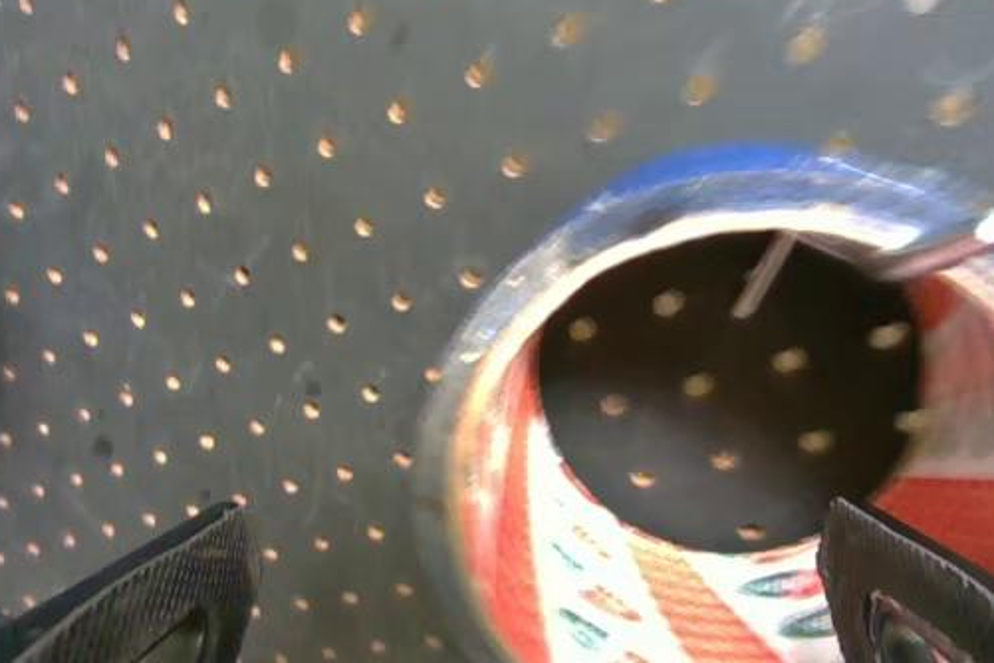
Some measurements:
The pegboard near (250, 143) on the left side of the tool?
yes
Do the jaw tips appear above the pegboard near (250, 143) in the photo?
no
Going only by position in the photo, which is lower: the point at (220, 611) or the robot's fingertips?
the point at (220, 611)
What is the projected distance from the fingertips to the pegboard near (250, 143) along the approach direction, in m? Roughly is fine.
0.07 metres
